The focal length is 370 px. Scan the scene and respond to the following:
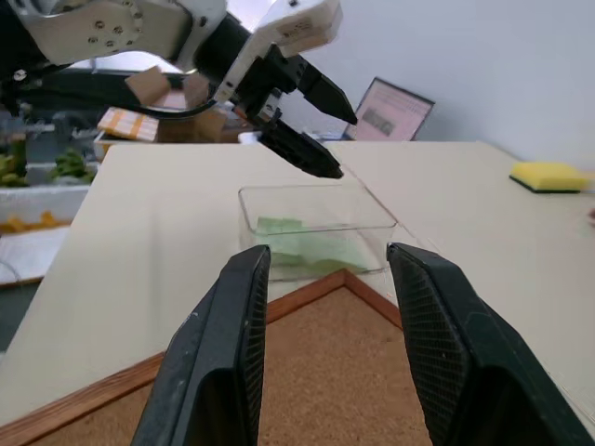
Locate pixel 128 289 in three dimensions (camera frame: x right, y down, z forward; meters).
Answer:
(-0.151, 0.062, 0.335)

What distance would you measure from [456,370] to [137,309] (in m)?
0.304

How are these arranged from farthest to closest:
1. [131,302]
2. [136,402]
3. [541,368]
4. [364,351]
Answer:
1. [131,302]
2. [364,351]
3. [136,402]
4. [541,368]

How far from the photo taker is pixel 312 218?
1.498 feet

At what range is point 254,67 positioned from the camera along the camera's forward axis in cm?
26.8

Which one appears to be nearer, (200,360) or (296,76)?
(200,360)

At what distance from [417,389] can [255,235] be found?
271 millimetres

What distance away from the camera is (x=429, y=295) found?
0.072 metres

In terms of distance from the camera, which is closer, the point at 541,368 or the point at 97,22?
the point at 541,368

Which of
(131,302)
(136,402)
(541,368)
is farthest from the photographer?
(131,302)

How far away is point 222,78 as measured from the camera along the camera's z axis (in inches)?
11.15

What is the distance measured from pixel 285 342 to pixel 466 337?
0.234m

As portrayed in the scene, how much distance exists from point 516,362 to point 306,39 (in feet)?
0.794

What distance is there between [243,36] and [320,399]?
26.7 centimetres

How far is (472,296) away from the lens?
0.068 metres

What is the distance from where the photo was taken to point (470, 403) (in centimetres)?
6.0

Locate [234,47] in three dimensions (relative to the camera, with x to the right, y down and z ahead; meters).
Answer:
(-0.044, -0.133, 0.277)

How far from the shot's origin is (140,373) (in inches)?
9.68

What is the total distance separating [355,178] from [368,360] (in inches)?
14.42

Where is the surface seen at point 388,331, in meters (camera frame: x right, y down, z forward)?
(0.077, 0.087, 0.293)

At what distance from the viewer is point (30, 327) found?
0.285 m

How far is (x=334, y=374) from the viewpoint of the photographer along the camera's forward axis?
25.4cm

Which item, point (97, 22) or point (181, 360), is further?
point (97, 22)
